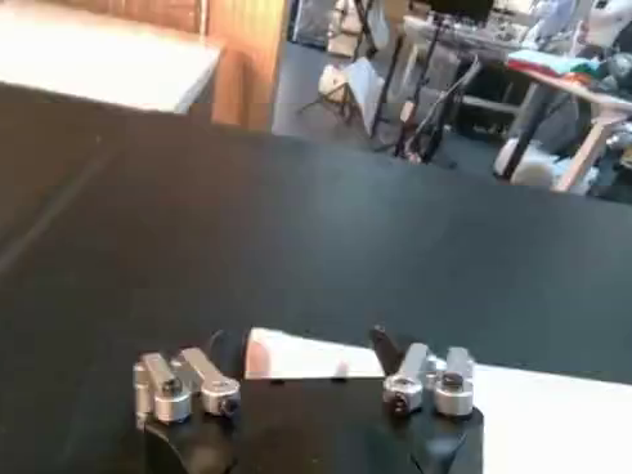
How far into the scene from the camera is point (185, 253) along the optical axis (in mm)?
302

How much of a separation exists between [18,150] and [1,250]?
0.509 ft

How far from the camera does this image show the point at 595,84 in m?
1.654

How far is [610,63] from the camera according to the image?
2.506m

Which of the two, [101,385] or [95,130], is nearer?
[101,385]

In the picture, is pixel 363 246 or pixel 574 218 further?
pixel 574 218

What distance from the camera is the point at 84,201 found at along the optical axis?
0.324 meters

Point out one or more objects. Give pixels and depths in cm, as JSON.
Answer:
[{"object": "shirt", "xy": [308, 358], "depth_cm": 24.9}]

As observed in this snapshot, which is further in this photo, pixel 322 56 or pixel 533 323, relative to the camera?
pixel 322 56

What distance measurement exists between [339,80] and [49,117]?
337.2 centimetres

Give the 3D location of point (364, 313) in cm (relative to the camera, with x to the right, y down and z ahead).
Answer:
(3.3, 5.2, 29.4)

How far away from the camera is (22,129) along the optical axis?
15.76 inches

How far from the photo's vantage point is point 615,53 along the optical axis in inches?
101.01

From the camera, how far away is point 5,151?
35.9cm

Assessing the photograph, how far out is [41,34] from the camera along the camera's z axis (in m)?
0.714

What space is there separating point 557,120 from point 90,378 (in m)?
3.344

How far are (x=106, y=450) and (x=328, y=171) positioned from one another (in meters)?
0.355

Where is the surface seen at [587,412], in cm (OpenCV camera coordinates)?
(15.8, 10.3, 26.2)
